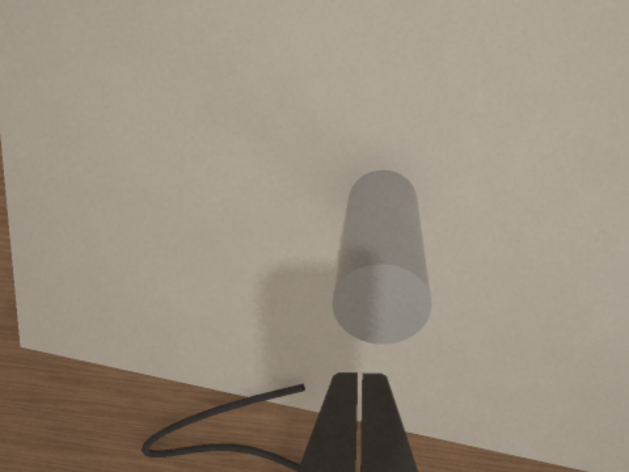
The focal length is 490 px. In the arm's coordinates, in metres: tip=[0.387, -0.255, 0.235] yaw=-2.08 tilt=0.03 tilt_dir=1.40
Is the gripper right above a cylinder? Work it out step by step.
Cylinder: at (381, 262)
Spot straight below the gripper: (372, 169)
Offset right in the picture ≈ 0.005 m
Offset up in the picture ≈ 0.001 m
Picture right, in the arm's axes = (cos(yaw), sin(yaw)) = (cos(-2.08), sin(-2.08)) = (-0.487, -0.873)
Picture up, in the arm's axes = (-sin(yaw), cos(yaw)) = (0.873, -0.487)
Move = offset right × picture right + offset up × picture up = 0.005 × (-0.487, -0.873) + 0.001 × (0.873, -0.487) = (-0.002, -0.005) m
Target = tip + move = (0.387, -0.255) + (-0.002, -0.005) = (0.385, -0.260) m
Distance to move = √((-0.002)² + (-0.005)²) = 0.005 m
Lined up (within 0.02 m)? 0.005 < 0.02, so yes
